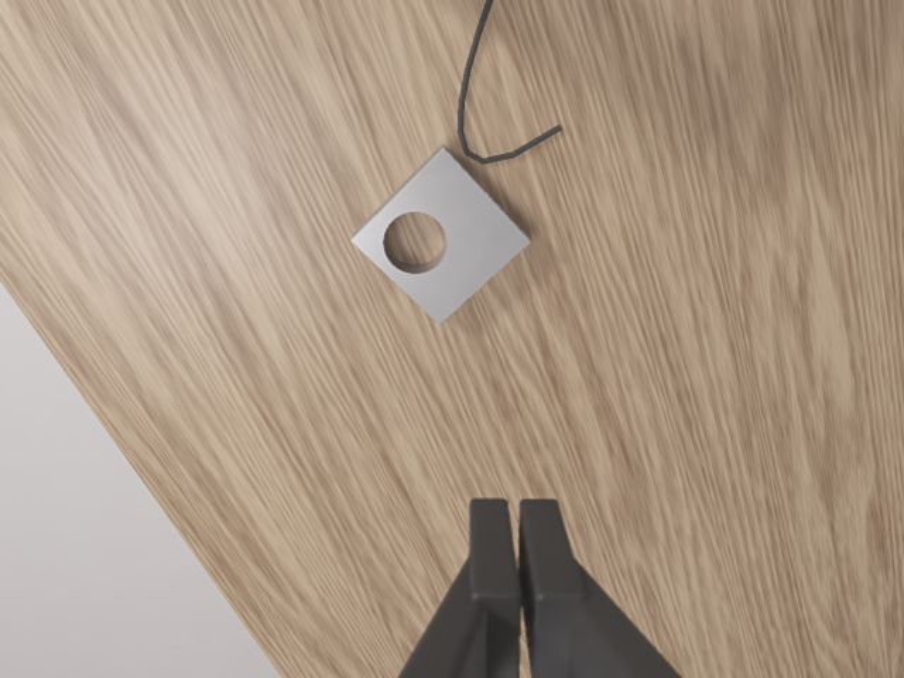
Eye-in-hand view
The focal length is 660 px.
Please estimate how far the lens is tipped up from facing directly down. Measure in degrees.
24
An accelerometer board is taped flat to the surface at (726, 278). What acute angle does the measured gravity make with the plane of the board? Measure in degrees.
90
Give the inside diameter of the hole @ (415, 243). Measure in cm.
4
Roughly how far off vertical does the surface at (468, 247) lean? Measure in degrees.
90
